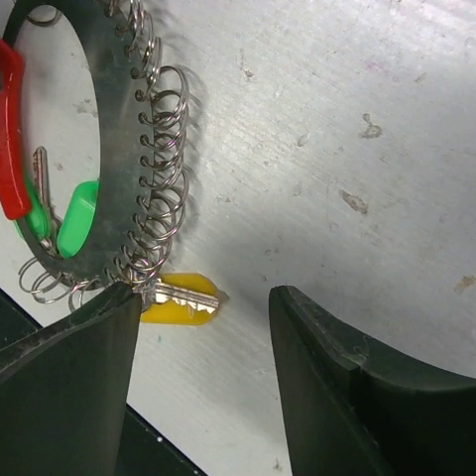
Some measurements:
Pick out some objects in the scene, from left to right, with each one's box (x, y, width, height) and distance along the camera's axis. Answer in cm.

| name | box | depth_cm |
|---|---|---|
| metal ring with coils | [3, 0, 185, 308] | 16.4 |
| green plastic key | [58, 180, 40, 78] | 19.7 |
| yellow plastic key | [141, 274, 77, 51] | 18.8 |

